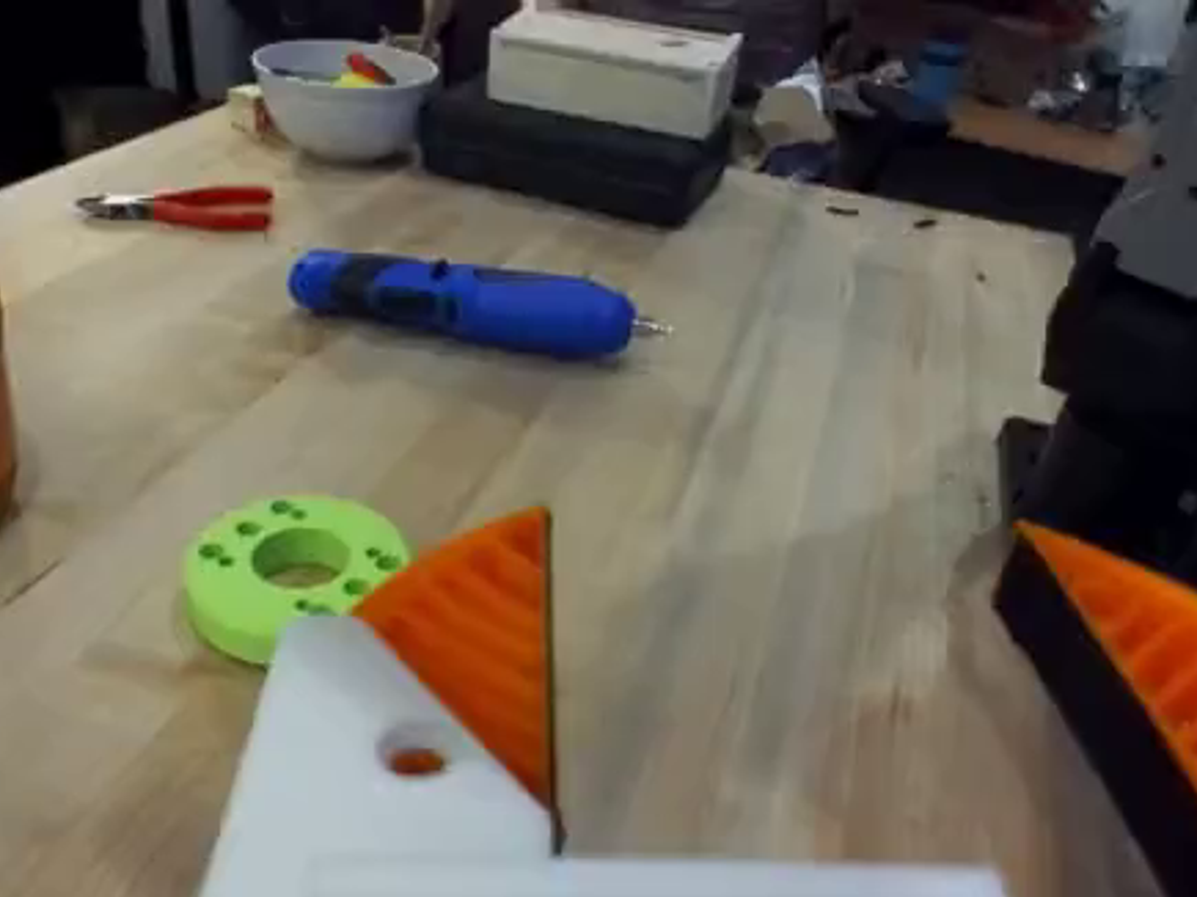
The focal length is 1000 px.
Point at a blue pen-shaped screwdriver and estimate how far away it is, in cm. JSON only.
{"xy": [524, 312], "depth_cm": 57.4}
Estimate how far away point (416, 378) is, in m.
0.564
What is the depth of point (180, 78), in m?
2.667
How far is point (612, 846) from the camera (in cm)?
32.8
